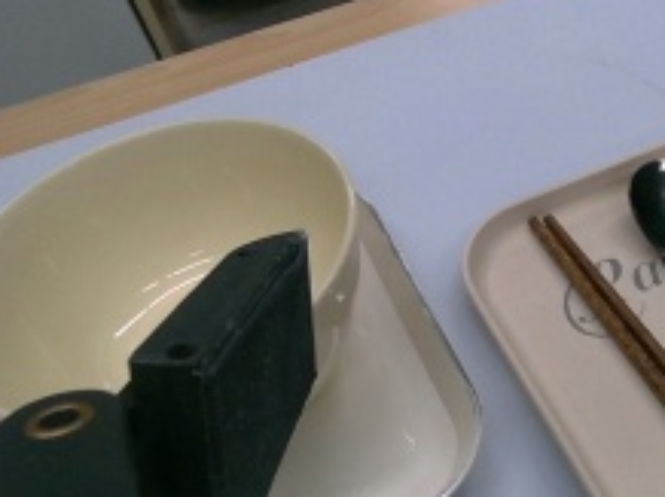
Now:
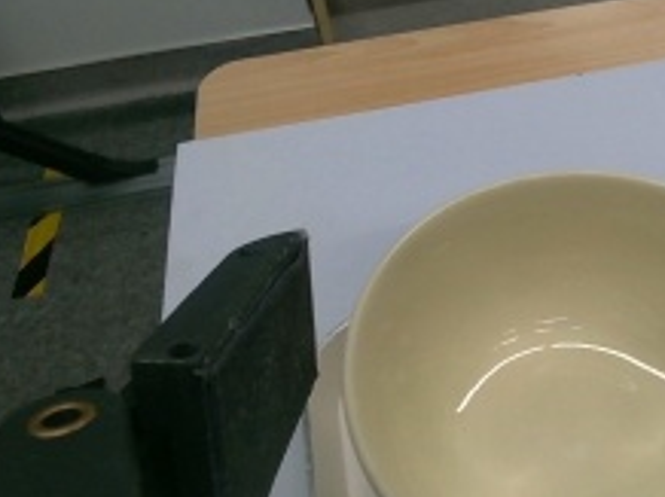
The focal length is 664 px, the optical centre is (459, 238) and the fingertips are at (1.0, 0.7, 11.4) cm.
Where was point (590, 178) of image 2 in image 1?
[189, 126]
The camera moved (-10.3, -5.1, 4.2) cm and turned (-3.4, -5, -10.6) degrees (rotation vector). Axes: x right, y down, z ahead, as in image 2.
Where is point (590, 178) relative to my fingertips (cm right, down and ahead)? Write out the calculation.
In image 1: (189, 126)
Lens distortion: small
Without the rotation = (189, 126) rotated by (3.4, 5, 10.6) degrees = (279, 47)
Shift in x = 279 − 590 = -311 px
Pixels from centre = 279 − 459 = -180 px
Depth = (focal length × move right − pixels from centre × move ahead) ÷ shift = (664 × (-10.3) − (-180) × 4.2) ÷ (-311) = (-6839.2 − (-756)) ÷ (-311) = -6083.2 ÷ (-311) = 19.6 cm
Right of the camera = (x − centre x) × depth ÷ focal length = (590 − 459) × 19.6 ÷ 664 = 3.9 cm
Down from the camera = (y − centre y) × depth ÷ focal length = (178 − 238) × 19.6 ÷ 664 = -1.8 cm
From the fingertips = (right, down, depth) − fingertips = (3.9, -1.8, 19.6) − (1.0, 0.7, 11.4) = (2.9, -2.5, 8.2) cm
Would the fingertips close on that exact spot? no
